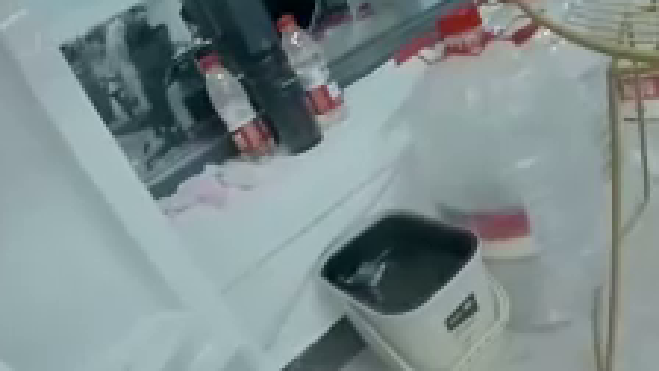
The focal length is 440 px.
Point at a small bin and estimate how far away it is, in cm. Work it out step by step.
Pixel: (410, 257)
Edge pixels: (363, 230), (489, 357)
Size in the image = √((489 - 363)² + (357 - 230)²) = 179 px
True size ≈ 30.7 cm
Distance = focal length · true size / size in the image = 440 · 30.7 / 179 = 75.5 cm
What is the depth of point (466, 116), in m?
0.576
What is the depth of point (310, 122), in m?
0.807
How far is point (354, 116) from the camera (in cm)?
85.8
